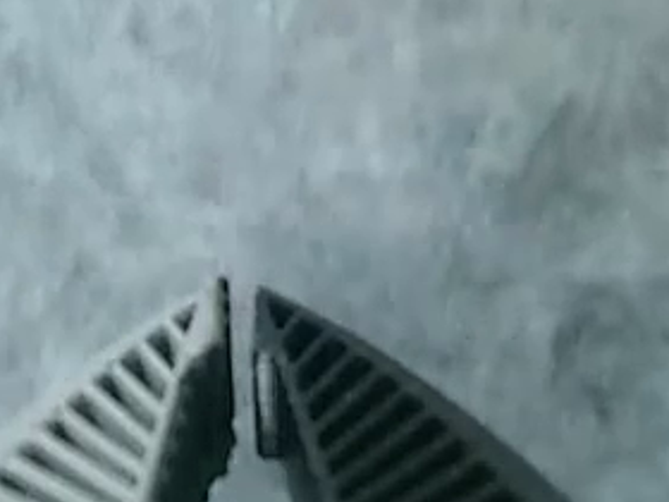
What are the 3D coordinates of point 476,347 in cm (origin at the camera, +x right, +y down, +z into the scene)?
(2.1, 1.4, 15.9)

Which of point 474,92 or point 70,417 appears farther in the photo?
point 474,92

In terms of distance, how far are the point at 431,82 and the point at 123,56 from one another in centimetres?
4.8

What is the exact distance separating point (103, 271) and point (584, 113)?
7.8 cm

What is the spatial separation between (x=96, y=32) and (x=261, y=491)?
0.073 m

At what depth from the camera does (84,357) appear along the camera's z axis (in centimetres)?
15.3

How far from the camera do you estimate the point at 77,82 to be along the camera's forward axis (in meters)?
0.163

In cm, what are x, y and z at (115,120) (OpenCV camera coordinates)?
(-3.3, -2.0, 16.2)

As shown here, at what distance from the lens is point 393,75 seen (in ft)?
0.552

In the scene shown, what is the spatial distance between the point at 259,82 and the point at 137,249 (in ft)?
0.105

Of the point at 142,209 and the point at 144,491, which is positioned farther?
the point at 142,209

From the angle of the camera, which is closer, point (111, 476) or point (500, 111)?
point (111, 476)

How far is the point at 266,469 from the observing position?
0.498 feet

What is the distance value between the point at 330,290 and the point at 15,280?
4.5 cm

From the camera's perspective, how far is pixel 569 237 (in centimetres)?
16.4

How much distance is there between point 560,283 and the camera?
0.533 feet

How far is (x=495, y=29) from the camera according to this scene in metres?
0.172

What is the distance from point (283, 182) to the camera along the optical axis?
0.162 meters

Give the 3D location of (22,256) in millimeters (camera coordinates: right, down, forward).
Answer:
(-45, 1, 156)

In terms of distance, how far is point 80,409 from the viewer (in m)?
0.107

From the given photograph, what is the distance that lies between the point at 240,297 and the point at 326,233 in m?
0.016
